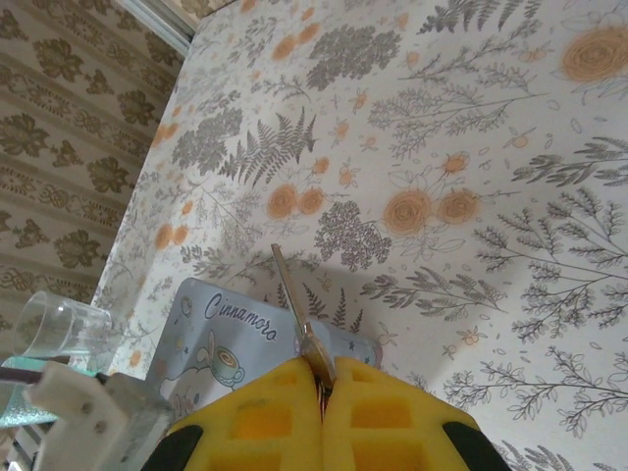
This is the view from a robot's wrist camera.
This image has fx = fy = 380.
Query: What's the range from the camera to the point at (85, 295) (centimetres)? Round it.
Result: ~67 centimetres
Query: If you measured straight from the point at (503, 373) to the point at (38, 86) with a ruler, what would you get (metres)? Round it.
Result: ~0.74 metres
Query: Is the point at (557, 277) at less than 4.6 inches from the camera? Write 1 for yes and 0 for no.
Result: 0
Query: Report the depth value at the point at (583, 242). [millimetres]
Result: ~236 millimetres
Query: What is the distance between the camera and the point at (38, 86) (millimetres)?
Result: ~602 millimetres
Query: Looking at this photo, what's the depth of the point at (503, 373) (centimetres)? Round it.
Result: ~24 centimetres
